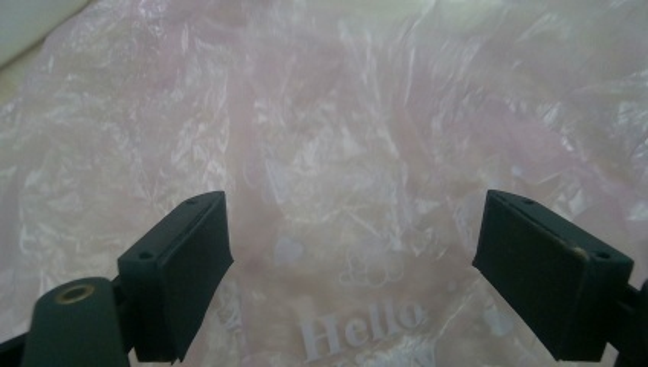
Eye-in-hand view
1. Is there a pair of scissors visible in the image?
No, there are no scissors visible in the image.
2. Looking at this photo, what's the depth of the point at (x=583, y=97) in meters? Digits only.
0.15
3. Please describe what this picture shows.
The picture shows a crinkled, translucent pinkish plastic sheet or bag with white printing that includes the word "Hello", spread out beneath the two dark jaws of a gripper.
